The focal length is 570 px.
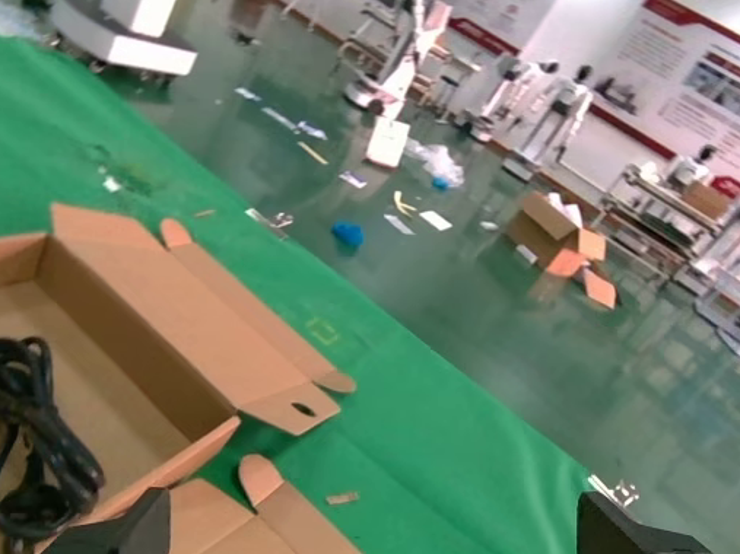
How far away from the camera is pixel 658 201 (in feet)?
19.266

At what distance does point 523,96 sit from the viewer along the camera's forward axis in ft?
22.272

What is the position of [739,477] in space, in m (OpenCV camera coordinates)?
(1.907, 1.037, 3.062)

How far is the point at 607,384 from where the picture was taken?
3196 millimetres

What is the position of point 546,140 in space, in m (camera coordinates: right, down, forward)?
(1.990, -1.546, 6.519)

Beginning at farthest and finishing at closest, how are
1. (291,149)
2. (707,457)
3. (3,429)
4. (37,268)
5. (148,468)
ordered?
1. (291,149)
2. (707,457)
3. (37,268)
4. (148,468)
5. (3,429)

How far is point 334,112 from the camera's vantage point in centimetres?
497.8

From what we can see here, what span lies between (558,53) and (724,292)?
3026 mm

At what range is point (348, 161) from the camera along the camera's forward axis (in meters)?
4.023

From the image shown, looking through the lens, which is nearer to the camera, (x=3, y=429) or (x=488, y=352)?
(x=3, y=429)

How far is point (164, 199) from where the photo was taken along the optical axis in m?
0.752

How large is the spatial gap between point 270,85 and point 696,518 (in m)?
4.047

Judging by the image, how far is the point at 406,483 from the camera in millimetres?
559

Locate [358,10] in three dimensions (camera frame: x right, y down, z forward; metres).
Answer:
(-0.150, -3.385, 7.147)

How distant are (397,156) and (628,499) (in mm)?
3617

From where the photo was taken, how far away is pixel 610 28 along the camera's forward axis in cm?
606.1

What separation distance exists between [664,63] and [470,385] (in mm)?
6295

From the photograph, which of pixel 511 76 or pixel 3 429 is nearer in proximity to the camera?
pixel 3 429

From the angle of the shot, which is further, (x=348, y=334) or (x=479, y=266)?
(x=479, y=266)

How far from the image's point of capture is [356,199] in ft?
11.462

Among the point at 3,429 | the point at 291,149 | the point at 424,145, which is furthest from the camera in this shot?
the point at 424,145

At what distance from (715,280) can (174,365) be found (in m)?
6.304

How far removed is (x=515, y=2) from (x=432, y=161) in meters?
2.878
